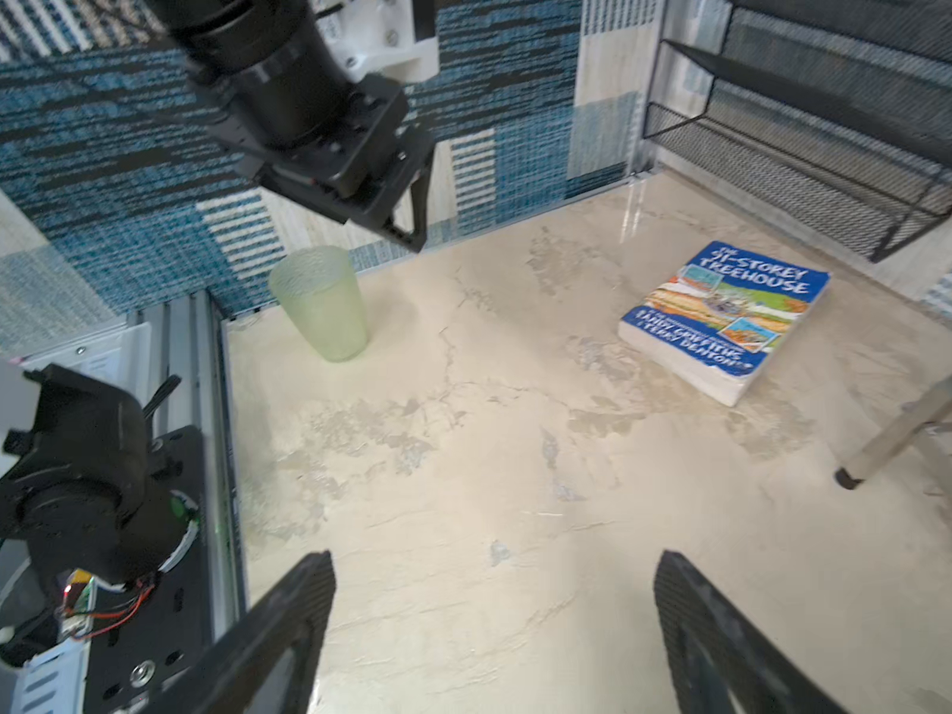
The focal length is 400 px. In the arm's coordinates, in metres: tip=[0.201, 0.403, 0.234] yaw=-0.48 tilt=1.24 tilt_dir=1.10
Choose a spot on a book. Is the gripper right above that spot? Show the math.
Book: pixel (712, 323)
Spot straight below the gripper: (504, 700)
Error right in the picture ≈ 0.221 m
Error up in the picture ≈ 0.274 m
Picture right, in the arm's axes = (cos(yaw), sin(yaw)) = (cos(-0.48), sin(-0.48)) = (0.887, -0.462)
Picture up, in the arm's axes = (-sin(yaw), cos(yaw)) = (0.462, 0.887)
Move = error right × picture right + error up × picture up = 0.221 × (0.887, -0.462) + 0.274 × (0.462, 0.887) = (0.323, 0.141) m
Target = tip + move = (0.201, 0.403) + (0.323, 0.141) = (0.524, 0.544) m
Distance to move = √(0.323² + 0.141²) = 0.352 m
Lined up (within 0.02 m)? 0.352 ≥ 0.02, so no
